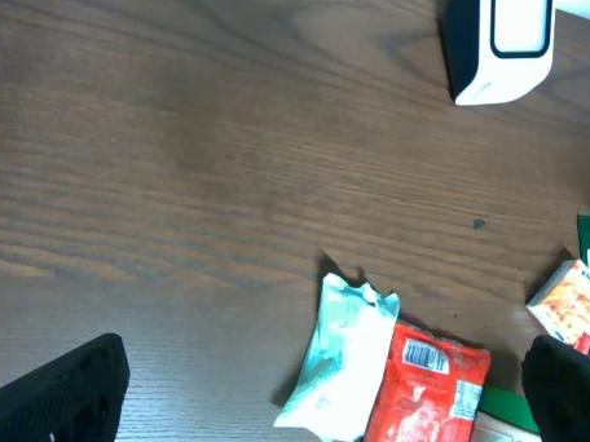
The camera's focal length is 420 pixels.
If the wrist turned the camera away from the red packet at pixel x=437, y=370, would it be turning right or left? Return JSON.
=> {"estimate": "left"}
Suppose the green lid gets bumped leftward in the photo. Does that move it toward the centre? Return JSON.
=> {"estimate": "yes"}
